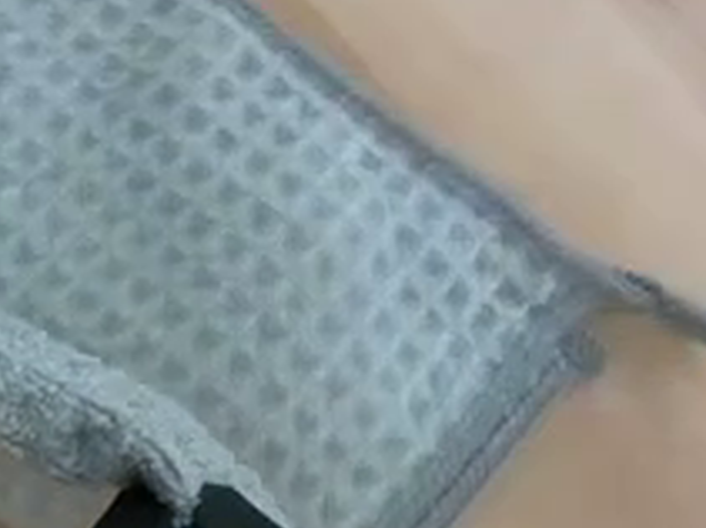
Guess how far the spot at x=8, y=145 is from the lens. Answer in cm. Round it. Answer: Approx. 18 cm
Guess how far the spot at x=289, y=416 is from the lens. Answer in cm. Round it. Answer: Approx. 18 cm
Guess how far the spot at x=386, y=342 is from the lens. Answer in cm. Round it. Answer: Approx. 19 cm
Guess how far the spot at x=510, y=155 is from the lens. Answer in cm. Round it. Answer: Approx. 21 cm
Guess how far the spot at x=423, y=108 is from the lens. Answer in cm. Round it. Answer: Approx. 21 cm
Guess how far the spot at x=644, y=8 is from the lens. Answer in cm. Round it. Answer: Approx. 23 cm
